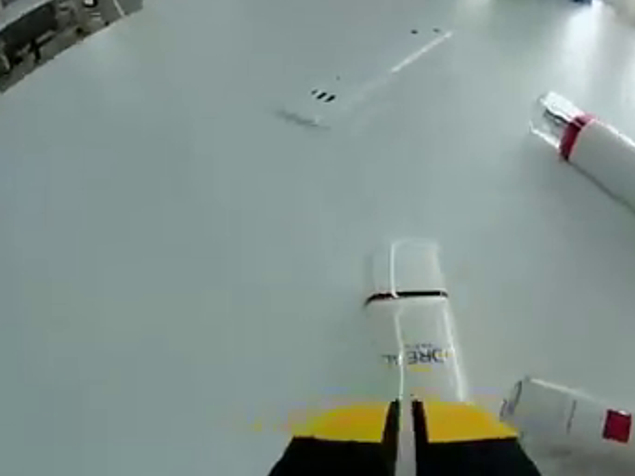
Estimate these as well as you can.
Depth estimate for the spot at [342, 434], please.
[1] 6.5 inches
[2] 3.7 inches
[2] 3.7 inches
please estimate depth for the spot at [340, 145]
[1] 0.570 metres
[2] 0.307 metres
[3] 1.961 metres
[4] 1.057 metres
[2] 0.307 metres
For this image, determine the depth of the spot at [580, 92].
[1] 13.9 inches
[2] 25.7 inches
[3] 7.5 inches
[1] 13.9 inches
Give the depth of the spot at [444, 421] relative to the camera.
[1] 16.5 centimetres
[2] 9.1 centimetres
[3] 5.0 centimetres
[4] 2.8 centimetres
[2] 9.1 centimetres
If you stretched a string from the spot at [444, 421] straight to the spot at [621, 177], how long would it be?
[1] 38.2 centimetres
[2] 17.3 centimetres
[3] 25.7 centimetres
[3] 25.7 centimetres
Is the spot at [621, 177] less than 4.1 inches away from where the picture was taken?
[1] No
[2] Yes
[1] No
